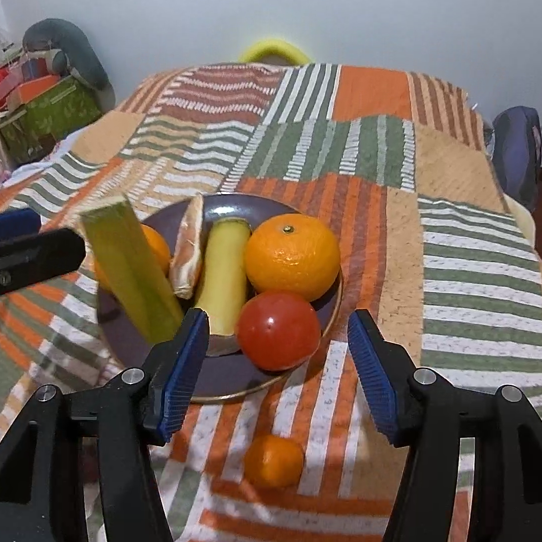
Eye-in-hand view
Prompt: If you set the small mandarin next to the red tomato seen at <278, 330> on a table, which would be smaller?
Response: small mandarin

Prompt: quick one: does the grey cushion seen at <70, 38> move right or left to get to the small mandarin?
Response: right

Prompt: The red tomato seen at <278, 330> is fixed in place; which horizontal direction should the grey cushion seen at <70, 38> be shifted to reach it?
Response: right

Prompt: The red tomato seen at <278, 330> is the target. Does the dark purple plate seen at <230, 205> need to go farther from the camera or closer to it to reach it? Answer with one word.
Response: closer

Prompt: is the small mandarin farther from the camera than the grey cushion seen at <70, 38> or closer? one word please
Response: closer

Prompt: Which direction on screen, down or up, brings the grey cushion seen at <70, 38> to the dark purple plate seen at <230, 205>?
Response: down

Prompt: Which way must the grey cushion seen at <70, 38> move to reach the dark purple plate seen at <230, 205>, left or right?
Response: right

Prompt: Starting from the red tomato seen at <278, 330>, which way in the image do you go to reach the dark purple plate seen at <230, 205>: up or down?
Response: up

